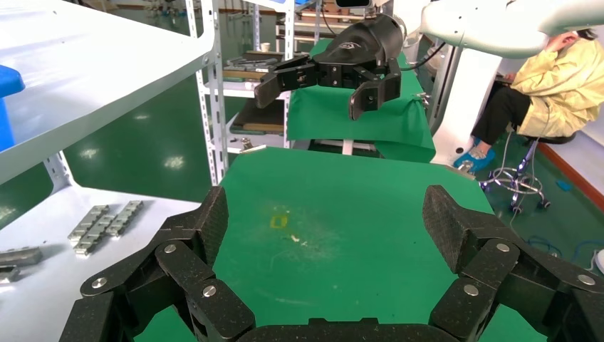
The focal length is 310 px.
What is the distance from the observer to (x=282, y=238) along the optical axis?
23.65 inches

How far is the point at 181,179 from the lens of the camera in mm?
2263

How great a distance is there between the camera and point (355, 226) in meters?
0.64

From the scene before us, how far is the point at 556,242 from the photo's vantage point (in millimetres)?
2088

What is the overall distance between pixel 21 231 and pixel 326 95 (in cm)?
133.3

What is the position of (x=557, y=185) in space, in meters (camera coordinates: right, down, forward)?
(2.198, 0.093, 2.651)

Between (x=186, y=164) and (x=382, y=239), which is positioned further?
(x=186, y=164)

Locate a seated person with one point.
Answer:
[555, 78]

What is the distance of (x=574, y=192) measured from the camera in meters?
2.57

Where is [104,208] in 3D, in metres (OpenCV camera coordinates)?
(-0.492, 0.083, 0.763)

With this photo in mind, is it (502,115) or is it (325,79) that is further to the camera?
(502,115)

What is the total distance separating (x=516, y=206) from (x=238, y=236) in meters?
2.49

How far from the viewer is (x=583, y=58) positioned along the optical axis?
75.96 inches

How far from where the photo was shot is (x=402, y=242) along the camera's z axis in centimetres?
61.6

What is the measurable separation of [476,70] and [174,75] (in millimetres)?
2255

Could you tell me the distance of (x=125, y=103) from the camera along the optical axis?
1.226 ft

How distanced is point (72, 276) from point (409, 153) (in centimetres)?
154.8

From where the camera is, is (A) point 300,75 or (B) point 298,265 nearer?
(A) point 300,75
